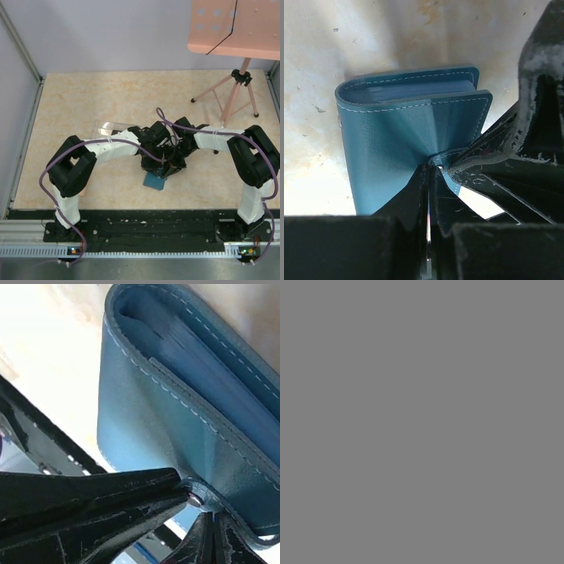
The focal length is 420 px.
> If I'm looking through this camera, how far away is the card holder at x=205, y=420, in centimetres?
Approximately 10.1 centimeters.
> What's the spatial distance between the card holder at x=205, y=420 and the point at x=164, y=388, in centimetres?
I'd say 1.3 centimeters.
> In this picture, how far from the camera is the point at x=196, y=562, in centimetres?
That's 9.2 centimeters.
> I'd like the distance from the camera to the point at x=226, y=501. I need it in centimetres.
Looks like 12.6 centimeters.
